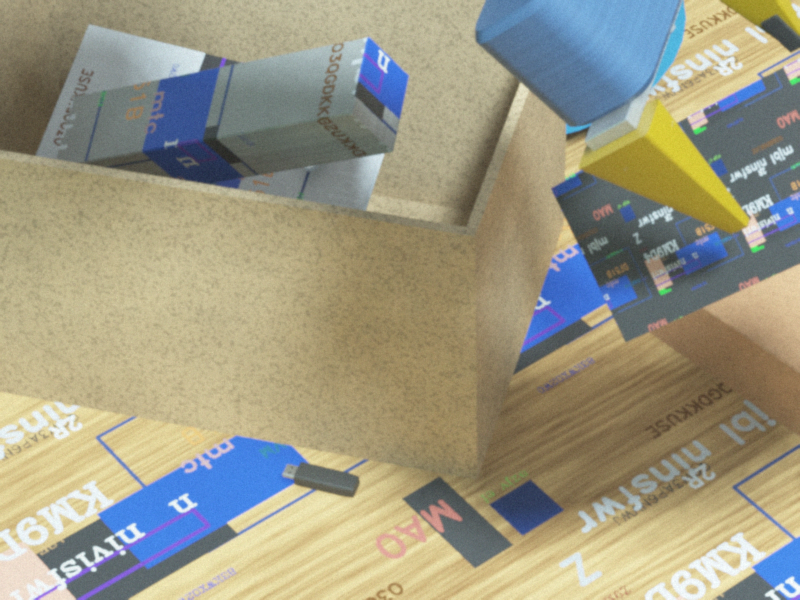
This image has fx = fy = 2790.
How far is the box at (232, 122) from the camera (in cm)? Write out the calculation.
True span ≈ 5.5 cm
Opposite edges: (223, 67), (242, 177)
Span in pixels = √((242 - 223)² + (177 - 67)²) = 112 px
Distance = focal length × true span / span in pixels = 2790 × 5.5 / 112 = 137.0 cm
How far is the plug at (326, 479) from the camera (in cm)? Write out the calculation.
True span ≈ 4.0 cm
Opposite edges: (284, 470), (357, 487)
Span in pixels = √((357 - 284)² + (487 - 470)²) = 75 px
Distance = focal length × true span / span in pixels = 2790 × 4.0 / 75 = 148.8 cm
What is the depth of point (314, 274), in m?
1.358
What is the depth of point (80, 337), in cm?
143.6
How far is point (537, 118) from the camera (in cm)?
142.4
